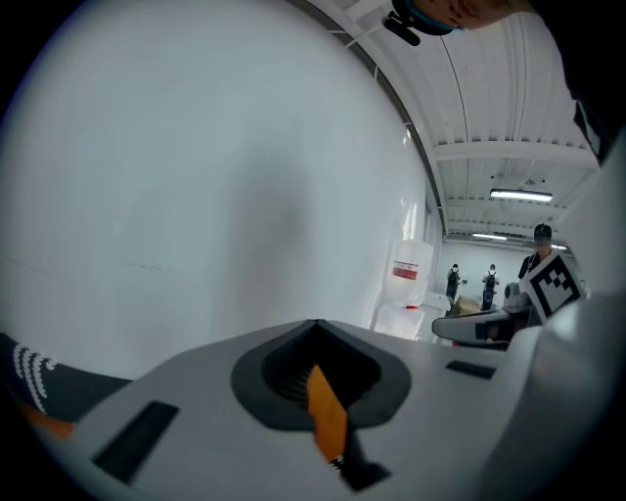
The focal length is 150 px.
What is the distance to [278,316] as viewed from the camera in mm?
463

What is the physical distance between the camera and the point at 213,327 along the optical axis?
0.333 m

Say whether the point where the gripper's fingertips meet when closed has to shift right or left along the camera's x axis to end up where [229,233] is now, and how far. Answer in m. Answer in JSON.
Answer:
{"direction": "left", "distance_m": 0.220}

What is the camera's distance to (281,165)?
0.408 metres

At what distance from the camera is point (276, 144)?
387 millimetres

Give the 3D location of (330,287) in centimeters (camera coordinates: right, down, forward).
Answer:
(7.5, 15.7, 61.3)

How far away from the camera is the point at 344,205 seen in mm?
616

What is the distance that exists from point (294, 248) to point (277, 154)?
11.85 inches

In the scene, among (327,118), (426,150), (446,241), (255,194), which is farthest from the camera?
(446,241)

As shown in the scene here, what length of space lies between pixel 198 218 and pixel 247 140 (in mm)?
251

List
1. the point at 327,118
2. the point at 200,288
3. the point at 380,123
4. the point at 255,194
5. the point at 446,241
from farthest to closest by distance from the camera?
the point at 446,241
the point at 380,123
the point at 327,118
the point at 255,194
the point at 200,288

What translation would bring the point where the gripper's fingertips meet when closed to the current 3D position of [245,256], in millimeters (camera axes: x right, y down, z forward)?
(-191, -36, 268)

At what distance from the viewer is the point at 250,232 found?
0.381 m

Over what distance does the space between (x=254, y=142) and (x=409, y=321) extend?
1.104 m

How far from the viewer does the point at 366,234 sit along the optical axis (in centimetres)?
75.2

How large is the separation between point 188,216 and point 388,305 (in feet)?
3.609

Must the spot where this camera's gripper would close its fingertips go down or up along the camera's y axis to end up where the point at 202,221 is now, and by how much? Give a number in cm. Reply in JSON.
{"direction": "up", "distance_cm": 12.2}

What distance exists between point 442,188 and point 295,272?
3063 millimetres

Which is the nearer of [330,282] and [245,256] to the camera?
[245,256]

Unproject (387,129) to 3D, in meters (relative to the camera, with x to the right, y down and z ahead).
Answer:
(0.577, -0.927, 0.869)

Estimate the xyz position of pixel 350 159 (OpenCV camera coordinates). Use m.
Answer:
(0.177, -0.421, 0.611)

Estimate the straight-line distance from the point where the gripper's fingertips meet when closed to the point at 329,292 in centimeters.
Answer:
52.3

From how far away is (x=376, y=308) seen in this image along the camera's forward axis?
946 millimetres

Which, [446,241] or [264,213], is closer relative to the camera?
[264,213]

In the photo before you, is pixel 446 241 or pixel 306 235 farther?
pixel 446 241

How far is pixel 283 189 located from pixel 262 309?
0.376 metres

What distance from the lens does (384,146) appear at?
836 mm
